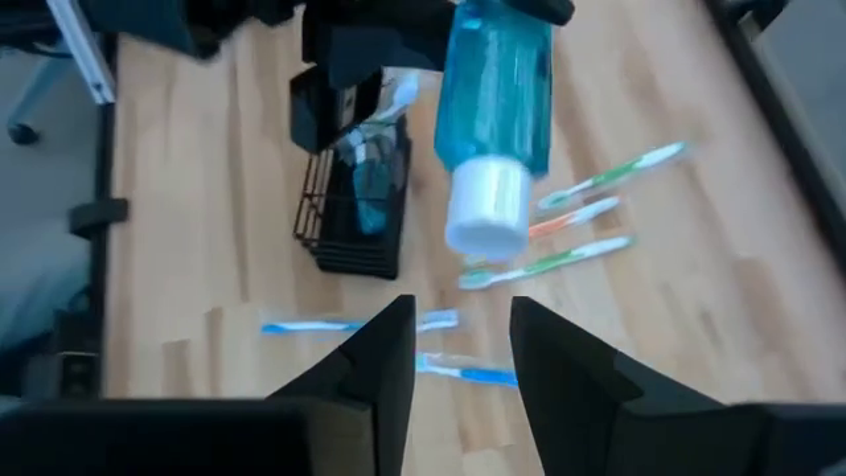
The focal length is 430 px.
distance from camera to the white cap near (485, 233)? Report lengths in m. 0.109
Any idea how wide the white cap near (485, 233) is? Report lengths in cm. 2.0
